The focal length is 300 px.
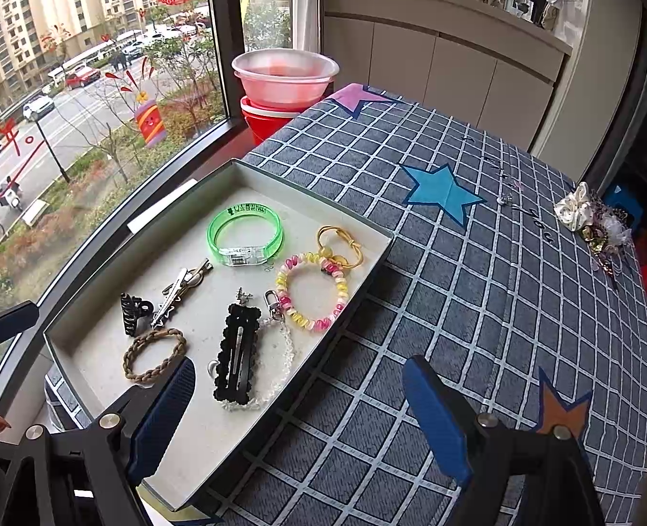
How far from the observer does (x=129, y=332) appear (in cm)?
22.1

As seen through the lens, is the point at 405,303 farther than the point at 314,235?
No

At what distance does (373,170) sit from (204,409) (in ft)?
1.135

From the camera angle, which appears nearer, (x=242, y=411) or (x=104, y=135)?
(x=242, y=411)

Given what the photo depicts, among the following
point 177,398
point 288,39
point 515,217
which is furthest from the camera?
point 288,39

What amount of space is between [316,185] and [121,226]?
30.69 inches

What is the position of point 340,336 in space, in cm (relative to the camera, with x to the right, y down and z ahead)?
(1.5, 6.2, 24.7)

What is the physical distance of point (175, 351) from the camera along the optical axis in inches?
8.58

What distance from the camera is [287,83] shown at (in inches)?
33.83

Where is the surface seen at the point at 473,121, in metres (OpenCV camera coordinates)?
(0.747, -0.694, 1.198)

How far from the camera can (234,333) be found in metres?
0.225

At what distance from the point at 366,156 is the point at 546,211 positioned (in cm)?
31.6

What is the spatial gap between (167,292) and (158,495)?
184mm

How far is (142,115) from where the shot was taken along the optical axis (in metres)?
0.767

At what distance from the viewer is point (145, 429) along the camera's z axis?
62mm

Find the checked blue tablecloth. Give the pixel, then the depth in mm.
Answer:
(474, 289), 283 mm

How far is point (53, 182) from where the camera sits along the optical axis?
0.556m

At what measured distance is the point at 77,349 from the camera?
20.9cm
